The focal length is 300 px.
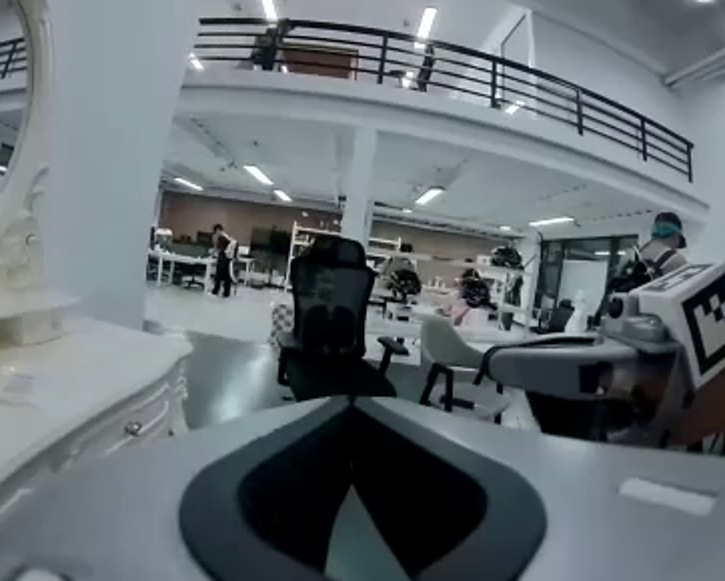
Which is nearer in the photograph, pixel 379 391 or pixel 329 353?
pixel 379 391

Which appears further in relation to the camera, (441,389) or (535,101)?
(535,101)

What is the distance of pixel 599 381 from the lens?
173 mm

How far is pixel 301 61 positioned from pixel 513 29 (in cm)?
361.4

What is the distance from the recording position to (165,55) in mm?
854

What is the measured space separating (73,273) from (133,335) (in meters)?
0.302

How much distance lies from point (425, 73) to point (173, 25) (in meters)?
3.267

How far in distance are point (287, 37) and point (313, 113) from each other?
4.200 feet

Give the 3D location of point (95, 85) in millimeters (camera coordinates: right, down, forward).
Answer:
(-807, -596, 585)

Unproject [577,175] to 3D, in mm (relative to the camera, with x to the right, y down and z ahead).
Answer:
(2786, -1399, 3249)

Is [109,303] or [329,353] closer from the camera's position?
[109,303]

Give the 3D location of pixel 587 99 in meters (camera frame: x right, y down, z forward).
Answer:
(3.301, -2.634, 3.258)

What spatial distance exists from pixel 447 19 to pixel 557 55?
1.968m

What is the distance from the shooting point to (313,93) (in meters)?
2.732

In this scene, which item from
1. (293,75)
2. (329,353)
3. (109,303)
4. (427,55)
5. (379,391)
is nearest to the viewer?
(109,303)

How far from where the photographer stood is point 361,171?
9.714 feet

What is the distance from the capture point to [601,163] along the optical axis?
3244mm

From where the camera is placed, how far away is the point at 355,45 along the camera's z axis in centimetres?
297.7

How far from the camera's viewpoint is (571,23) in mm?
2989

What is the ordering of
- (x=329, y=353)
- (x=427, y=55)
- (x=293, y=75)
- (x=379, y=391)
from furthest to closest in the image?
(x=427, y=55) > (x=293, y=75) > (x=329, y=353) > (x=379, y=391)

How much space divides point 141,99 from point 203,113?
2583 millimetres

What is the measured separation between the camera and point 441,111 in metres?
2.869

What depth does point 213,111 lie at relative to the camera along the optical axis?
278.4 cm
